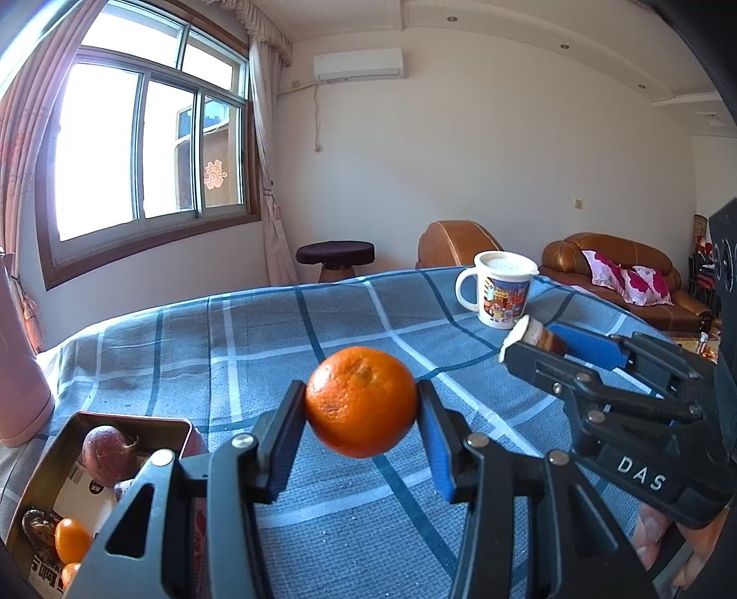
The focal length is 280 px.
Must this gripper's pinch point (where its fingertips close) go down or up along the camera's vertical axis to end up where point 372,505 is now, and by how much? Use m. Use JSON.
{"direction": "down", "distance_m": 0.089}

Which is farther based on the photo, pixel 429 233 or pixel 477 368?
pixel 429 233

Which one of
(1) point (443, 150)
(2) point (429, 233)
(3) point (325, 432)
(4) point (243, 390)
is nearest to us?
(3) point (325, 432)

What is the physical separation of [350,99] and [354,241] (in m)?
1.330

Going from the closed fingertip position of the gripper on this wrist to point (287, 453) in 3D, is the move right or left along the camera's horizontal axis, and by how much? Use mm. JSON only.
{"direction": "left", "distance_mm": 24}

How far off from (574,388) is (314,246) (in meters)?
2.179

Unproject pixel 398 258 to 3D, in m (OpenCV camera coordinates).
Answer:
(0.340, -0.505, 2.449)

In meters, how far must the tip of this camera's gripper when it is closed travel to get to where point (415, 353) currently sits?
0.210

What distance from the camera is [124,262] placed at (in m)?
0.900

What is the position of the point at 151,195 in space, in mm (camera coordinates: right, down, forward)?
(-1117, -642, 1096)

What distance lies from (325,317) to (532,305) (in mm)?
331

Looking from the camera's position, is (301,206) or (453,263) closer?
(453,263)

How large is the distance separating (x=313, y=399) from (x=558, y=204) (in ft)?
9.433

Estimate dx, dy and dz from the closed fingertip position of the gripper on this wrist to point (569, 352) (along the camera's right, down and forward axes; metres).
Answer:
(0.128, -0.012, 0.006)

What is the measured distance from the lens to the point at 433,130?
1961 millimetres

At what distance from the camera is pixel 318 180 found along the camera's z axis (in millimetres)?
2268

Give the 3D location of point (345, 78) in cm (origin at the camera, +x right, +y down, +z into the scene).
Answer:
(-12.8, -208.2, 182.1)

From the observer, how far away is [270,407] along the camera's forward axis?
0.790ft

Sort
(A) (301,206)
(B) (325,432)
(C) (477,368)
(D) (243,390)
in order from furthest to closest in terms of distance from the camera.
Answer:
1. (A) (301,206)
2. (C) (477,368)
3. (D) (243,390)
4. (B) (325,432)

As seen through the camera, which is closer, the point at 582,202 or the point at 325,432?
the point at 325,432

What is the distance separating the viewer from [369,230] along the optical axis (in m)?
2.388

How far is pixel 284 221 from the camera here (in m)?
2.421

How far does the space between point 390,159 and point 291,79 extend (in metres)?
1.265

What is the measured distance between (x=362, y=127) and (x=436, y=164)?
0.714 metres

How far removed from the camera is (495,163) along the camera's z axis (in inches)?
78.06

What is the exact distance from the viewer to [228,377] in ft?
0.905

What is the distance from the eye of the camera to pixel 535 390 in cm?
24.9
